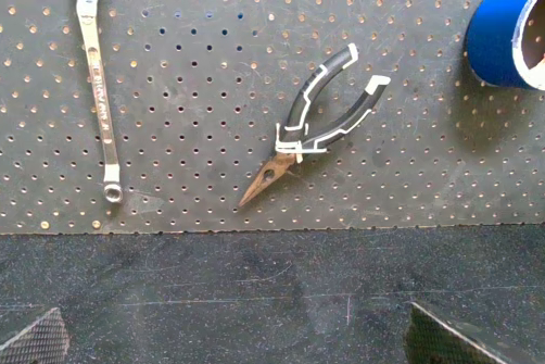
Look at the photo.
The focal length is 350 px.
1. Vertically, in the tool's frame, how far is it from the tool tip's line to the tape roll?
Should be 0.055 m up.
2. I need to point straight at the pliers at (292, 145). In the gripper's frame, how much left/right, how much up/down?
Go 0.043 m right and 0.022 m down.
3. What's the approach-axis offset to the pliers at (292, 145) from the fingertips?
0.227 m from the fingertips.
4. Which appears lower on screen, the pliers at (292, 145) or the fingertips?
The fingertips are lower in the picture.
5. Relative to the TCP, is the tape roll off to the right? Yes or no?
Yes.
